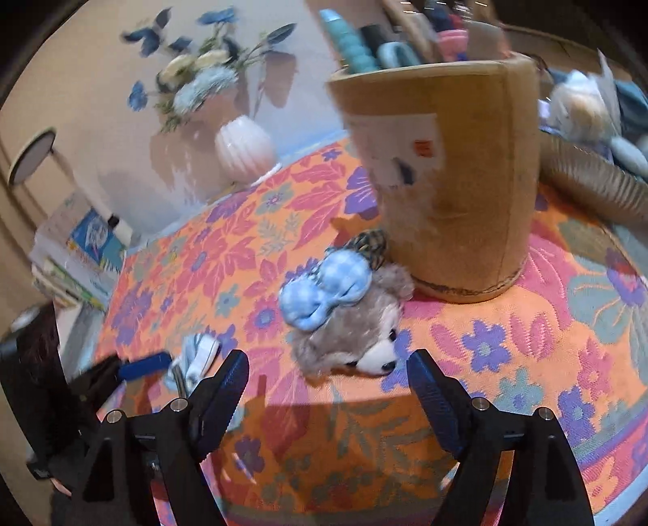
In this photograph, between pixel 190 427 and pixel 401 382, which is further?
pixel 401 382

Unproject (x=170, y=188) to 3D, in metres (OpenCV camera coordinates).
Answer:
(-0.372, -0.233, 0.476)

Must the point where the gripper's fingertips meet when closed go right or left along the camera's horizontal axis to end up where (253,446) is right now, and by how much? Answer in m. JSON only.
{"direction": "left", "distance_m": 0.046}

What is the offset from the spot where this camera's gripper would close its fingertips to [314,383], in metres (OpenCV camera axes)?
(-0.009, 0.020, 0.009)

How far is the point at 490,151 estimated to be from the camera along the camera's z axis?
5.9 centimetres

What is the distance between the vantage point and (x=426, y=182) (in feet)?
0.261

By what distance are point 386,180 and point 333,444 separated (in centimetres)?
12.8

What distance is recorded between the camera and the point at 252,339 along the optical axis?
0.589ft

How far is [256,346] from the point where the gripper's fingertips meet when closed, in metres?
0.070

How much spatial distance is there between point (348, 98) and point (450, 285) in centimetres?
10.1

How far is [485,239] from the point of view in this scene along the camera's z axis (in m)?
0.090

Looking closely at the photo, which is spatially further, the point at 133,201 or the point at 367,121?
the point at 133,201

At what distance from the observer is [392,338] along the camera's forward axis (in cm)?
12.0

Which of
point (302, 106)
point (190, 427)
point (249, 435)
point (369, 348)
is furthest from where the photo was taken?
point (302, 106)

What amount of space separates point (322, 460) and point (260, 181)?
38.5 centimetres

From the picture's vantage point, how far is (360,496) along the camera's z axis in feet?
0.289

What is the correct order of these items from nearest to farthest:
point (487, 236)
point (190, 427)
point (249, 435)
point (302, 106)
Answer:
point (190, 427), point (487, 236), point (249, 435), point (302, 106)

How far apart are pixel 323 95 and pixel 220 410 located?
0.495 m

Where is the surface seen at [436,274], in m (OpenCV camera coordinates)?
(0.057, -0.007, 0.120)

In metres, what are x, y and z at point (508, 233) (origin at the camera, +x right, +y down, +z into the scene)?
(0.079, -0.023, 0.086)

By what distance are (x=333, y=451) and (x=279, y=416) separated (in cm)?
4.1

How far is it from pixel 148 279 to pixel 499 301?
1.612 ft

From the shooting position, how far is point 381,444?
10.2 cm

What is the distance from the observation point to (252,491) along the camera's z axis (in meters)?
0.107

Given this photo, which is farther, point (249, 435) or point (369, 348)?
point (249, 435)

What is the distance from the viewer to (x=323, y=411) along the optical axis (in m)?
0.125

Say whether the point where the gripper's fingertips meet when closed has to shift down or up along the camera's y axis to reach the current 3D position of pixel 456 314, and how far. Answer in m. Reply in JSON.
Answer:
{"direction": "up", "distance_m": 0.021}
